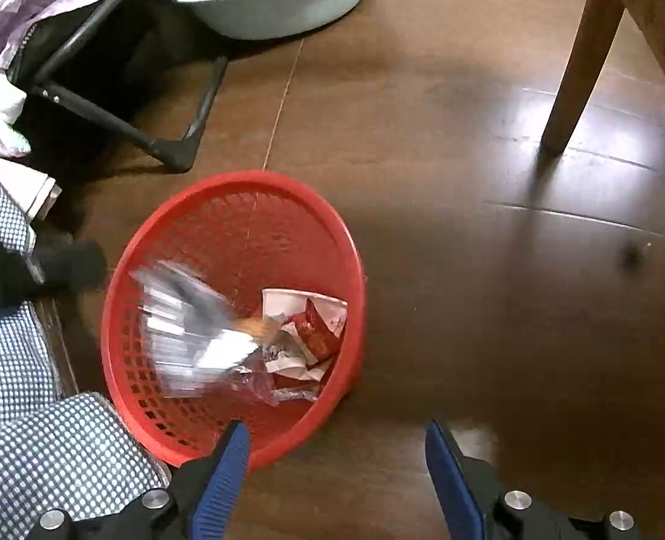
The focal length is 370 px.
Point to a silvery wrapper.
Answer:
(192, 333)

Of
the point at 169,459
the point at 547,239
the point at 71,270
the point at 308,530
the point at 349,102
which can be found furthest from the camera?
the point at 349,102

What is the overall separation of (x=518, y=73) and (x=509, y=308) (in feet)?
1.189

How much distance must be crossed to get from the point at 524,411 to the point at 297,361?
0.233 meters

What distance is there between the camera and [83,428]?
0.223m

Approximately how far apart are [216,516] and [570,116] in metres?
0.460

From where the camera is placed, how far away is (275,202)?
0.893ft

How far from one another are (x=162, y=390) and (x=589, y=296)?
1.415 feet

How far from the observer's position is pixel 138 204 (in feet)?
1.766

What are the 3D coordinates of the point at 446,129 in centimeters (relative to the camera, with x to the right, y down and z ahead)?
(14.3, -18.6, 44.2)

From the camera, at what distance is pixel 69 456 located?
19.6 centimetres

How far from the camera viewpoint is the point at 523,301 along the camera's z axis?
1.160 feet

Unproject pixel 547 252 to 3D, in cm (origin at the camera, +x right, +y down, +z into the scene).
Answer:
(23.5, -2.7, 36.3)

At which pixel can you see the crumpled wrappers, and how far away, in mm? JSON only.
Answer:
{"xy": [307, 339], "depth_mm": 336}

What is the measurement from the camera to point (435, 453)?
0.099 m

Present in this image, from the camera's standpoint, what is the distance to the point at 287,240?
0.321 meters

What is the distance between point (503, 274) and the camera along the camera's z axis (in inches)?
14.48

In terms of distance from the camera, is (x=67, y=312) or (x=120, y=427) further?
(x=67, y=312)

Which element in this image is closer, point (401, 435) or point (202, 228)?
point (202, 228)
